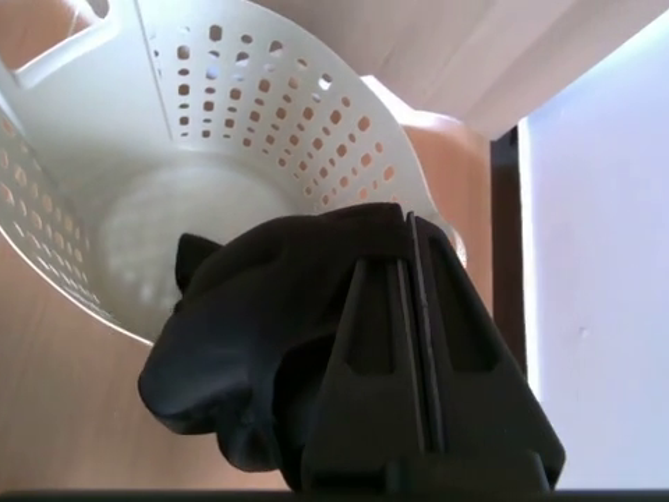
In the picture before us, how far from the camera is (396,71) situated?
0.822 m

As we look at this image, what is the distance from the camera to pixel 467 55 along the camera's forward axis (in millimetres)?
752

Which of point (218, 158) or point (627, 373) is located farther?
point (218, 158)

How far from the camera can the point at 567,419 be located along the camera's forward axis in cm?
63.9

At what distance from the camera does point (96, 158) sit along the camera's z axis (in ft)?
1.950

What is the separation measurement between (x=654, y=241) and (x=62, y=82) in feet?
2.371

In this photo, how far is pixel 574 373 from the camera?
2.118 ft

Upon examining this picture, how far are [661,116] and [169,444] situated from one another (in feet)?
2.693

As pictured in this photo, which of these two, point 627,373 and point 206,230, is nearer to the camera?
point 627,373

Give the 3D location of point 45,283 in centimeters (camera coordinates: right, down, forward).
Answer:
(-39.1, 4.5, 63.6)

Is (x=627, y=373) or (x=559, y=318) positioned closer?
(x=627, y=373)

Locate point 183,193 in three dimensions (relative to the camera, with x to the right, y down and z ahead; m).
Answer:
(-0.234, -0.091, 0.723)

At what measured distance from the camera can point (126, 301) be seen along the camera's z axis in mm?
657

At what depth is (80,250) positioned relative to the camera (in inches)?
23.22

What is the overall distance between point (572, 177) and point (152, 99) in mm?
653

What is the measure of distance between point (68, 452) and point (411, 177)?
554mm

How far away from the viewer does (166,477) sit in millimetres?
617

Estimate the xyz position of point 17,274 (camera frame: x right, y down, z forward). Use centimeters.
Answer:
(-42.4, 3.1, 63.1)

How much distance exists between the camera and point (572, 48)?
27.24 inches

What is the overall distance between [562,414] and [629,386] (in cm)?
12.4

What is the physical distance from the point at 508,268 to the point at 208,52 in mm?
630
